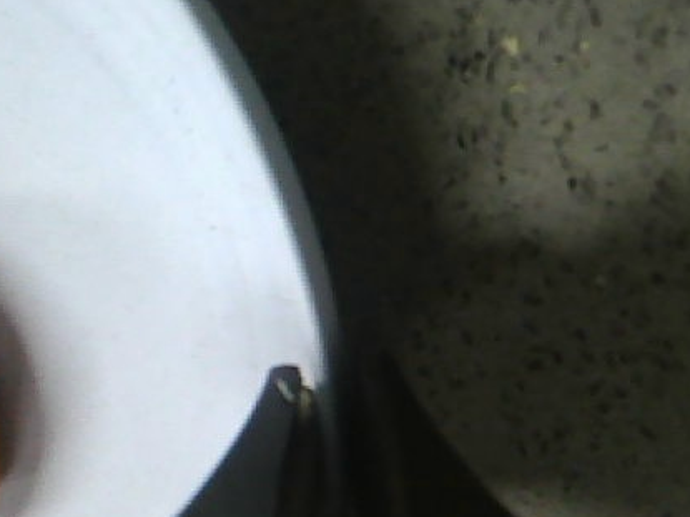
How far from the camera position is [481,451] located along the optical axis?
138 millimetres

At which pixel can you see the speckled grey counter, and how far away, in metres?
(592, 153), 0.121 metres

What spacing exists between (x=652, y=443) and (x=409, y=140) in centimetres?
5.8

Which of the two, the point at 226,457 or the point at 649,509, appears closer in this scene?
the point at 226,457

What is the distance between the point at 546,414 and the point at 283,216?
0.052 metres

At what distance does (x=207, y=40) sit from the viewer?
12.4 cm

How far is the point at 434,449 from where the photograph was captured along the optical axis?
3.55 inches

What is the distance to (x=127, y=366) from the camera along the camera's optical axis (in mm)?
155

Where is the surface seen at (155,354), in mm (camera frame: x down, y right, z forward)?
(18, -35, 151)

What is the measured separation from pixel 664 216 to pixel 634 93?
0.71 inches

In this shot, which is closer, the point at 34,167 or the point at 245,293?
the point at 245,293

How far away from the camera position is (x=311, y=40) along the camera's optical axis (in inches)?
5.54

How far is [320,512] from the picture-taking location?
7.9 centimetres

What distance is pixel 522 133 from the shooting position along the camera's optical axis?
0.126 meters

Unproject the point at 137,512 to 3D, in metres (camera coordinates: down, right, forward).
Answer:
(0.049, -0.040, 0.160)

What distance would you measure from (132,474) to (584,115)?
0.106m

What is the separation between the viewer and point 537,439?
0.133m

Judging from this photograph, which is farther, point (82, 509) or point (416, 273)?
point (82, 509)
